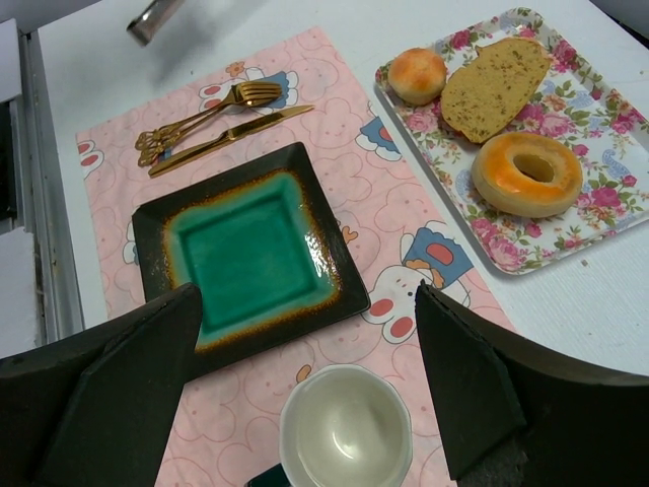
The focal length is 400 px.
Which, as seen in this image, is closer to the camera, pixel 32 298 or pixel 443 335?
pixel 443 335

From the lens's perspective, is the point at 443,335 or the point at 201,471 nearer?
the point at 443,335

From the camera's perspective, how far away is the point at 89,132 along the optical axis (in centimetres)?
53.3

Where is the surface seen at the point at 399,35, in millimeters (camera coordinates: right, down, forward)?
(96, -279, 512)

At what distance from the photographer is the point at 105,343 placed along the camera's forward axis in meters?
0.086

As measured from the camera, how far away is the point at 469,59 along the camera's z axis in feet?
1.559

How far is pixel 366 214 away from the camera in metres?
0.419

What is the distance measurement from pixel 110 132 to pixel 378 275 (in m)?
0.409

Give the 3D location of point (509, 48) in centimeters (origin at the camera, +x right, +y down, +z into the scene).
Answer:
(18.7, -20.4, 39.9)

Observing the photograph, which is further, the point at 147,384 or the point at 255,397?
the point at 255,397

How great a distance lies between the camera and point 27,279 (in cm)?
45.3

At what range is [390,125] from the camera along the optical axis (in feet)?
1.506

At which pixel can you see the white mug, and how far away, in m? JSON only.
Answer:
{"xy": [345, 436], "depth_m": 0.269}

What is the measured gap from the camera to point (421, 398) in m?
0.340

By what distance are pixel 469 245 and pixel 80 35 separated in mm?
670

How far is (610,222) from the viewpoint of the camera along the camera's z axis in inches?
14.73

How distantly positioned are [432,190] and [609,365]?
0.222m

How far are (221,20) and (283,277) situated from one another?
0.422 metres

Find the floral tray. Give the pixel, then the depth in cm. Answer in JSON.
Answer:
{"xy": [598, 132], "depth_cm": 41.1}
